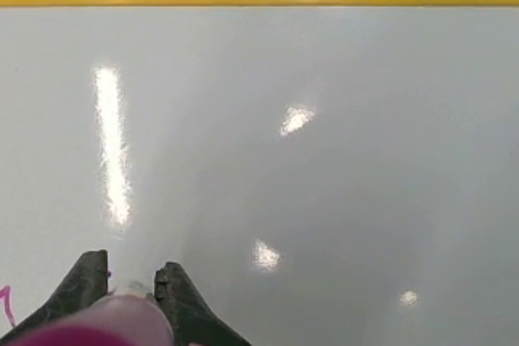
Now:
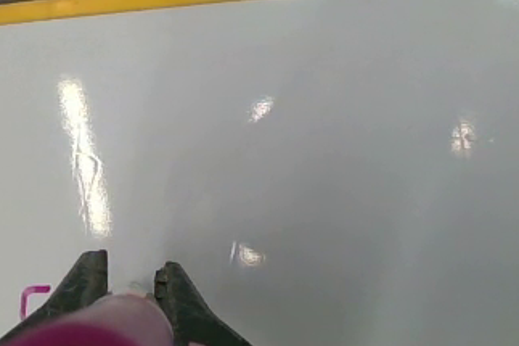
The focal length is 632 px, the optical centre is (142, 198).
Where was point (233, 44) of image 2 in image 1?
[334, 52]
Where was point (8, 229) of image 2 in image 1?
[74, 212]
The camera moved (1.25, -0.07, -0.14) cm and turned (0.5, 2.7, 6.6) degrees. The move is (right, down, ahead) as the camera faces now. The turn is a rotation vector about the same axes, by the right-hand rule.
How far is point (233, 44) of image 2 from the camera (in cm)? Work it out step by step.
Match in image 1: (334, 52)
Lens distortion: small
Corrected for the turn = (334, 52) rotated by (-0.5, -2.7, -6.6) degrees = (284, 40)
Parallax in x = 284 - 233 = 51 px
Pixels from centre = 284 - 142 = 142 px
Depth = (focal length * move right - pixels from centre * move ahead) / parallax = (632 * 1.25 - 142 * (-0.14)) / 51 = (790 - (-19.88)) / 51 = 809.88 / 51 = 15.9 cm
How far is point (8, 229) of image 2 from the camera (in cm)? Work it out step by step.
Match in image 1: (74, 212)
Lens distortion: small
Corrected for the turn = (74, 212) rotated by (-0.5, -2.7, -6.6) degrees = (46, 227)
Parallax in x = 46 - 8 = 38 px
Pixels from centre = 46 - 142 = -96 px
Depth = (focal length * move right - pixels from centre * move ahead) / parallax = (632 * 1.25 - (-96) * (-0.14)) / 38 = (790 - 13.44) / 38 = 776.56 / 38 = 20.4 cm
